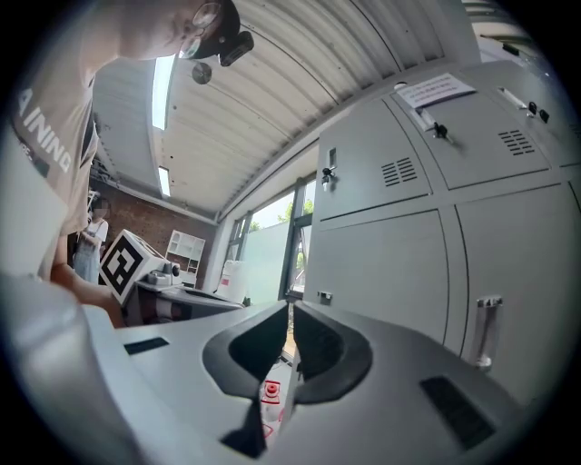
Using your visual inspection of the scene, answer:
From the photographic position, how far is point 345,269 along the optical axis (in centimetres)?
26.6

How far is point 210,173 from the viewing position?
2350 mm

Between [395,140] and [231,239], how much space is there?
12.367ft

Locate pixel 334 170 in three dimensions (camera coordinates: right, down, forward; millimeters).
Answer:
(127, -190, 383)

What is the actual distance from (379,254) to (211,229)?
4.554 meters

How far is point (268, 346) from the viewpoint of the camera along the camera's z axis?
0.242 ft

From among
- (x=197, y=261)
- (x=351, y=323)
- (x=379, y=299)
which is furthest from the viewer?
(x=197, y=261)

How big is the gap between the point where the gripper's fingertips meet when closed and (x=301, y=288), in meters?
1.342

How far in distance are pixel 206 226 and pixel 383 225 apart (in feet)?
15.039

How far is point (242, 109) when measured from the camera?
122.5cm

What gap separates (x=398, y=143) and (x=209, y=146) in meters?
2.445

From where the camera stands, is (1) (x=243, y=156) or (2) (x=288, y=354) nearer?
(2) (x=288, y=354)

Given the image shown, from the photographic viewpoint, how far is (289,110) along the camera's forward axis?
1.234m

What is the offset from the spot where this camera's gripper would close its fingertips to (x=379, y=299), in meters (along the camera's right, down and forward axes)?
(0.155, 0.061, 0.092)

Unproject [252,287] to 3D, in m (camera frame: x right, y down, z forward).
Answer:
(-0.626, 0.861, 2.029)

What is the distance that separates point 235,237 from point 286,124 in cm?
282.8

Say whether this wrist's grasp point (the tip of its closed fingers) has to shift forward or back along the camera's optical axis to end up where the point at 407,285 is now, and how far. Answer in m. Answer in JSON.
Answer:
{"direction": "forward", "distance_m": 0.066}

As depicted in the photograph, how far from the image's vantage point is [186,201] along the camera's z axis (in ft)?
11.292

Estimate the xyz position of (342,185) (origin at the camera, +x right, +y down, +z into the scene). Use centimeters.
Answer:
(13.4, -12.6, 34.1)

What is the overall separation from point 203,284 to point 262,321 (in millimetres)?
4488

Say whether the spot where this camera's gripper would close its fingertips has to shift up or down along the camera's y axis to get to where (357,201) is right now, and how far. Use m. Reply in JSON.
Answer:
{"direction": "up", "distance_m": 0.127}

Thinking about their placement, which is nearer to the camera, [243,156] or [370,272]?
[370,272]

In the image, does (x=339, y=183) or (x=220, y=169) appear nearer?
(x=339, y=183)

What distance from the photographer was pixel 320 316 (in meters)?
0.075

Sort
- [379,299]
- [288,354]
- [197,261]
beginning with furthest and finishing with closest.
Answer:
[197,261], [288,354], [379,299]

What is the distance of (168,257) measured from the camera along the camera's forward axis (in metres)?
3.038

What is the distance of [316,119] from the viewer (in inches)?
51.34
